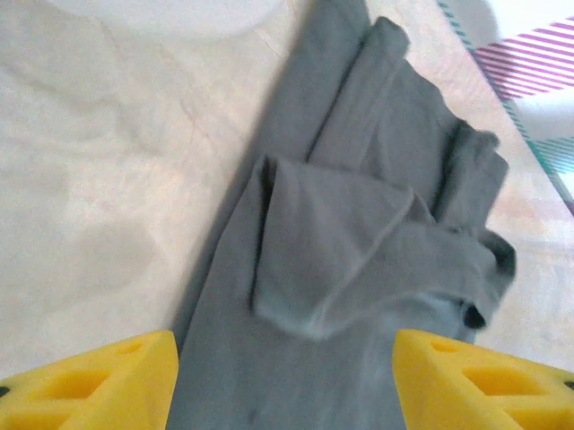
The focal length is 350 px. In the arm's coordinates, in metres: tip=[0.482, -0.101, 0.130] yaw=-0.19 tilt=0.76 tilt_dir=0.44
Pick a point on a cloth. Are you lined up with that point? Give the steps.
Cloth: pixel (355, 241)
Going straight down, the gripper lands at: (155, 280)
Gap right in the image ≈ 0.098 m
Gap up in the image ≈ 0.016 m
Image right, in the arm's axes = (cos(yaw), sin(yaw)) = (cos(-0.19), sin(-0.19)) = (0.982, -0.189)
Image up, in the arm's axes = (-sin(yaw), cos(yaw)) = (0.189, 0.982)
Move = gap right · image right + gap up · image up = 0.098 · (0.982, -0.189) + 0.016 · (0.189, 0.982) = (0.099, -0.003) m
Goal = tip + move = (0.482, -0.101) + (0.099, -0.003) = (0.581, -0.104) m
Distance to move = √(0.099² + (-0.003)²) = 0.099 m
Lined up (within 0.02 m)? 0.099 ≥ 0.02, so no
